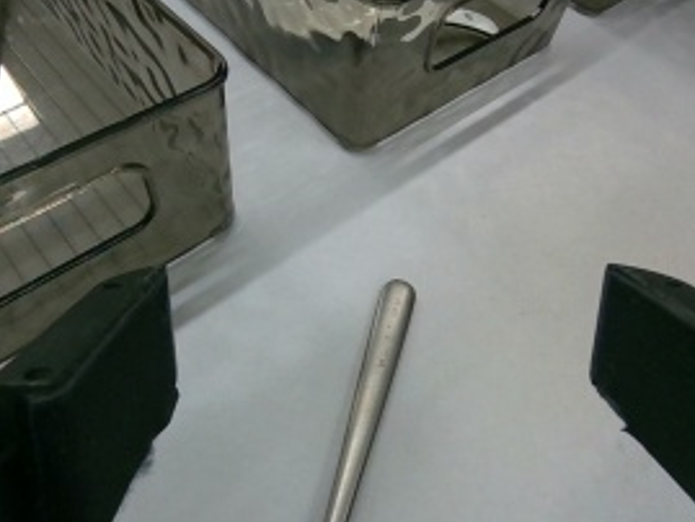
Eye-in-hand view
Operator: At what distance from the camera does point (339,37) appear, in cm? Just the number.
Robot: 21.6
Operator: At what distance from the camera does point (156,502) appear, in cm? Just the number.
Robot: 17.1
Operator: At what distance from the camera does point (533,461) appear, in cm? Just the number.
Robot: 18.8
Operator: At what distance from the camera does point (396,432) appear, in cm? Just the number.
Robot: 19.0
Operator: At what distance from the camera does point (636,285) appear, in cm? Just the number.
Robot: 8.8
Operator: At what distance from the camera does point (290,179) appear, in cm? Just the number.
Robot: 24.4
